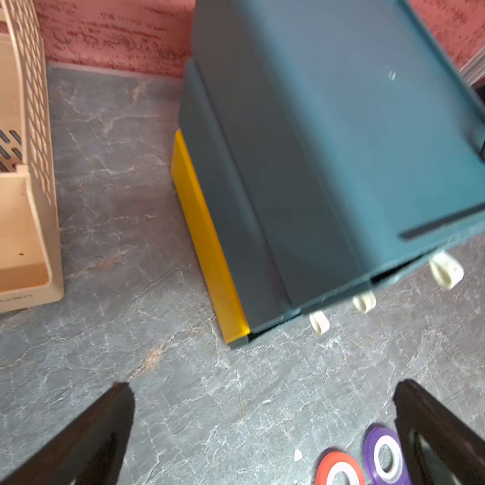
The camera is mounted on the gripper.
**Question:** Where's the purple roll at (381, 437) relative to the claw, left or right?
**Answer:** Right, I think.

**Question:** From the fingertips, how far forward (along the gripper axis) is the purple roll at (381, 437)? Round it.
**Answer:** 12 cm along the approach axis.

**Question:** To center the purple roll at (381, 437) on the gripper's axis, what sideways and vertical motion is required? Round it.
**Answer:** Move 13 cm to the right and 24 cm down.

